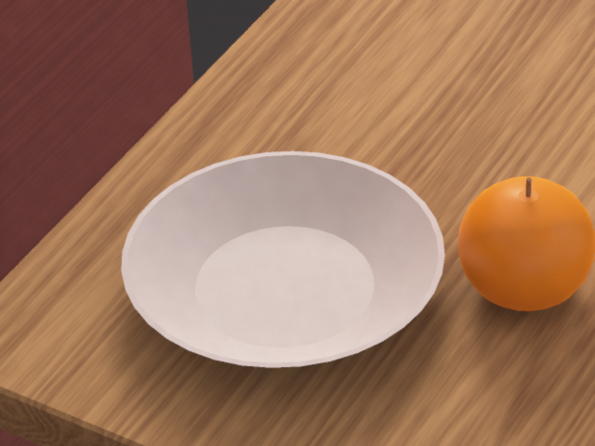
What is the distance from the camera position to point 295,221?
112.6cm

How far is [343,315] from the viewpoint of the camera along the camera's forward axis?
1.076 meters

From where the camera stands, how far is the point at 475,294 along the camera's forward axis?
1089 mm

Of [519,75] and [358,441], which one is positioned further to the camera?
[519,75]

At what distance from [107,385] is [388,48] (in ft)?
0.945

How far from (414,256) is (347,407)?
9.1cm

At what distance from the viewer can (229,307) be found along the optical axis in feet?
3.555

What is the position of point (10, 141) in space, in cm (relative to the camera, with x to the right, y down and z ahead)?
(-22.1, -6.3, 174.6)

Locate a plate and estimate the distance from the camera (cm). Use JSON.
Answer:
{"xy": [283, 259], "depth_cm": 110.7}

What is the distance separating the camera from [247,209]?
112.8 centimetres

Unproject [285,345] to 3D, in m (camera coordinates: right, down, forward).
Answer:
(-0.005, 0.057, 1.062)

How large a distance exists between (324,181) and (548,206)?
133 mm

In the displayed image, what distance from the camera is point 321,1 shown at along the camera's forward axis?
4.186 feet

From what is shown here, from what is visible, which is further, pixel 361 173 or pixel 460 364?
pixel 361 173

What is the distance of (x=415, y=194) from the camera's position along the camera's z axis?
110.9cm

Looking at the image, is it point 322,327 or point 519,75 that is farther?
point 519,75

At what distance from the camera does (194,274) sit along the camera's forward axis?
43.34 inches

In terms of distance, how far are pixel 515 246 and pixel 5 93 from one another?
0.758 meters
